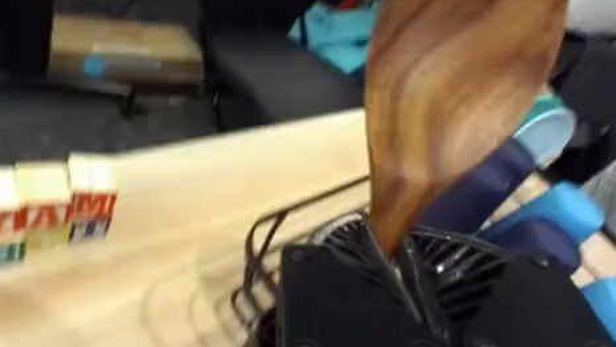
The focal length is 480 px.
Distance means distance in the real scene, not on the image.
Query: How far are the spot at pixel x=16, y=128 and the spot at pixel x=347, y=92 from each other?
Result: About 100.8 centimeters
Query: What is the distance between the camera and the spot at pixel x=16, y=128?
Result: About 139.5 centimeters
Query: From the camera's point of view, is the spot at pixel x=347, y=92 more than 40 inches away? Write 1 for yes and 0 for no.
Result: 1
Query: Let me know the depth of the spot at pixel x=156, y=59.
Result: About 174.0 centimeters
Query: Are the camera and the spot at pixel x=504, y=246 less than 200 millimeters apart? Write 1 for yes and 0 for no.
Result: 0
